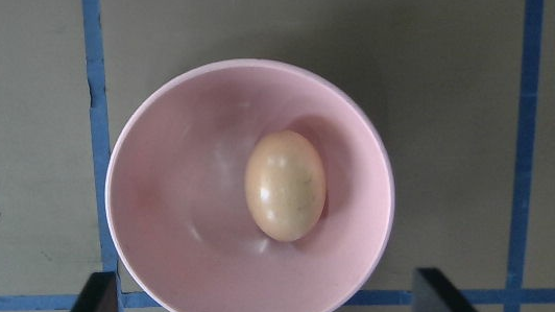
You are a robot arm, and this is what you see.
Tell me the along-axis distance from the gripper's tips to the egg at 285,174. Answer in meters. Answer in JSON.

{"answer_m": 0.09}

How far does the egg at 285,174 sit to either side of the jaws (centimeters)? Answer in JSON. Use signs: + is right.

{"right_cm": 2}

